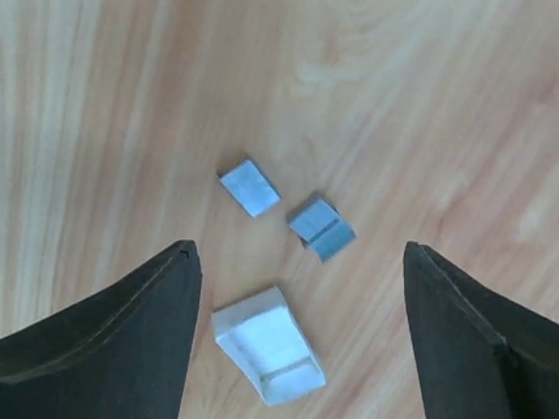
dist pixel (48,184) to the small white tray at (270,345) (meters)? A rough figure will do. -> 0.11 m
depth from camera for the small white tray at (270,345)
Measure in meters. A rough figure will do. -> Around 0.23 m.
Could you tell me how far apart pixel (284,54) and pixel (551,387) really are (meters)? A rough figure will do. -> That's roughly 0.13 m.
From the camera, how far is pixel (48,184) (meters)? A rough figure will do. -> Its depth is about 0.18 m.
Pixel (284,54) is less than 0.3 m from camera, true? (yes/no) -> yes
